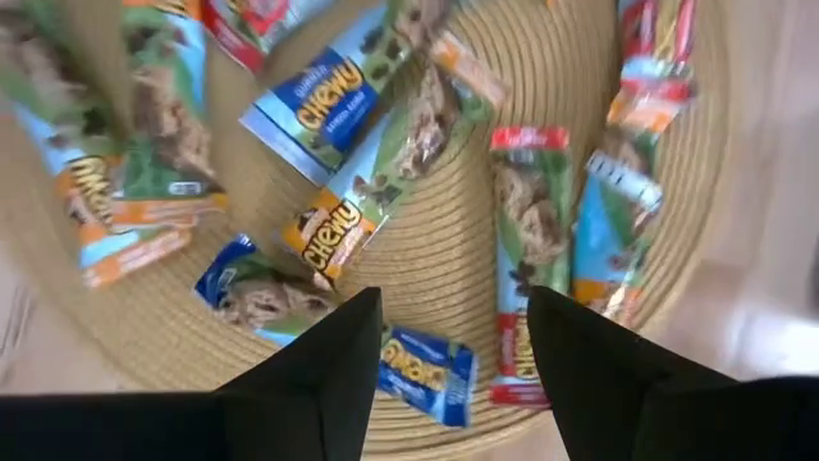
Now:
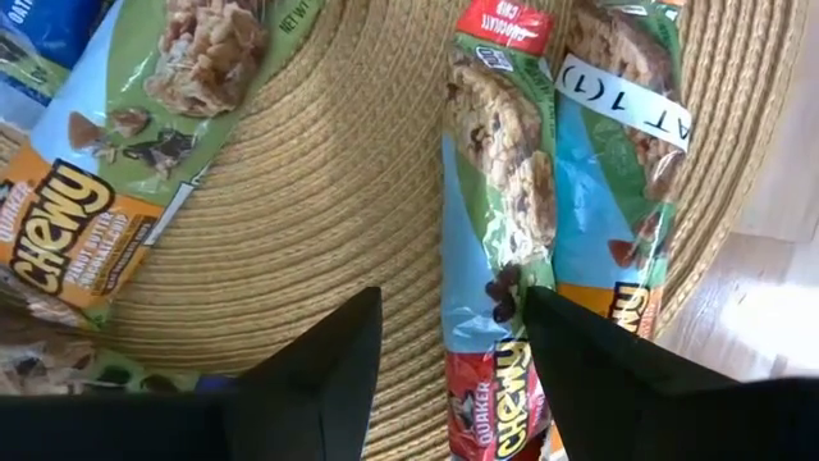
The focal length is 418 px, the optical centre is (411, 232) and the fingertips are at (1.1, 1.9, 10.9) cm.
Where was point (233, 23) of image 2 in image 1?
[434, 135]
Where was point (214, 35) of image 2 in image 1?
[425, 140]
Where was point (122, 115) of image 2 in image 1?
[374, 177]
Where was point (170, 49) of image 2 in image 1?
[406, 146]
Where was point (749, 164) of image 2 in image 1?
[710, 217]
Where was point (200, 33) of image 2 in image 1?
[419, 139]
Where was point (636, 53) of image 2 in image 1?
[633, 154]
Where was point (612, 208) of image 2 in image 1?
[610, 238]
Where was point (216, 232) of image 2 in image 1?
[396, 243]
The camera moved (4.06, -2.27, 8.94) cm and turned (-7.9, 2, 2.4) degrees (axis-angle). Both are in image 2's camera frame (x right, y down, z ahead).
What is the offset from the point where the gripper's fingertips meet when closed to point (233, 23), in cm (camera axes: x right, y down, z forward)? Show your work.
In image 1: (434, 135)
Lens distortion: small
With the camera's turn undone = (434, 135) rotated by (7.9, -2, -2.4) degrees = (415, 71)
Parallax in x = 415 − 233 = 182 px
Pixels from centre = 415 − 411 = 4 px
Depth = (focal length × move right − pixels from centre × move ahead) ÷ parallax = (418 × 4.06 − 4 × 8.94) ÷ 182 = (1697.08 − 35.76) ÷ 182 = 1661.32 ÷ 182 = 9.1 cm
Right of the camera = (x − centre x) × depth ÷ focal length = (233 − 411) × 9.1 ÷ 418 = -3.9 cm
Down from the camera = (y − centre y) × depth ÷ focal length = (23 − 232) × 9.1 ÷ 418 = -4.5 cm
Offset = (right, down, depth) − fingertips = (-3.9, -4.5, 9.1) − (1.1, 1.9, 10.9) = (-5.0, -6.4, -1.8) cm
Is that point where the fingertips would close? no
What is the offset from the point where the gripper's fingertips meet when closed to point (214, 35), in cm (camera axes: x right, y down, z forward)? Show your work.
In image 1: (425, 140)
Lens distortion: small
With the camera's turn undone = (425, 140) rotated by (7.9, -2, -2.4) degrees = (405, 77)
Parallax in x = 405 − 214 = 191 px
Pixels from centre = 405 − 411 = -6 px
Depth = (focal length × move right − pixels from centre × move ahead) ÷ parallax = (418 × 4.06 − (-6) × 8.94) ÷ 191 = (1697.08 − (-53.64)) ÷ 191 = 1750.72 ÷ 191 = 9.2 cm
Right of the camera = (x − centre x) × depth ÷ focal length = (214 − 411) × 9.2 ÷ 418 = -4.3 cm
Down from the camera = (y − centre y) × depth ÷ focal length = (35 − 232) × 9.2 ÷ 418 = -4.3 cm
Offset = (right, down, depth) − fingertips = (-4.3, -4.3, 9.2) − (1.1, 1.9, 10.9) = (-5.4, -6.2, -1.7) cm
Is that point where the fingertips would close? no
